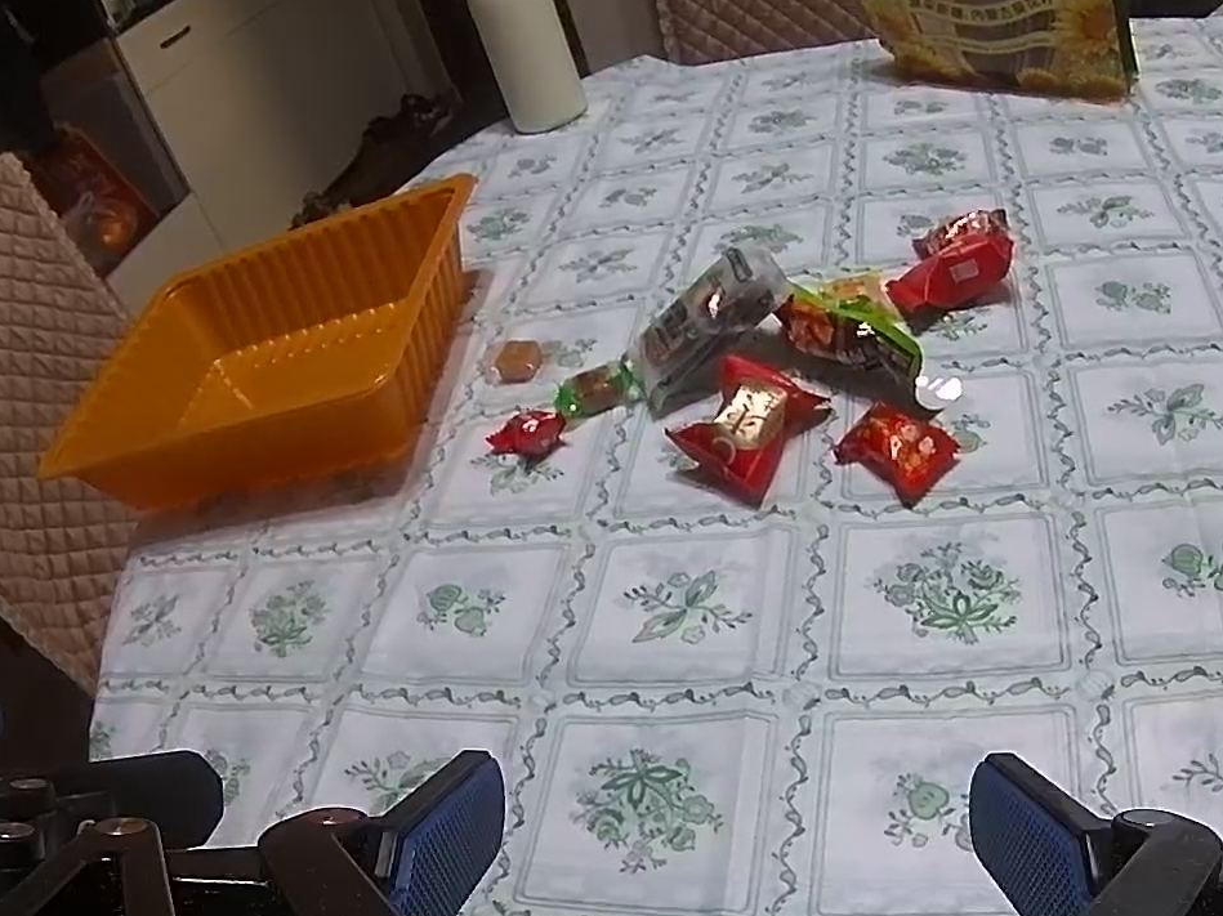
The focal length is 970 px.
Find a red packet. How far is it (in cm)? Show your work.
Location: (736, 446)
Edges: (707, 477), (778, 373)
Size in pixels = √((778 - 707)² + (477 - 373)²) = 126 px
Physical size ≈ 5.5 cm
Depth = focal length · physical size / size in pixels = 970 · 5.5 / 126 = 42.3 cm
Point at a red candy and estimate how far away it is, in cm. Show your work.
Location: (901, 446)
Edges: (858, 423), (937, 476)
Size in pixels = √((937 - 858)² + (476 - 423)²) = 95 px
Physical size ≈ 4.0 cm
Depth = focal length · physical size / size in pixels = 970 · 4.0 / 95 = 40.8 cm
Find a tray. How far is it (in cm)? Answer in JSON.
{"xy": [291, 358], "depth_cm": 59.6}
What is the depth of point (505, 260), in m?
0.608
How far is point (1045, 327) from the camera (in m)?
0.441
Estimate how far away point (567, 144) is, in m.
0.713
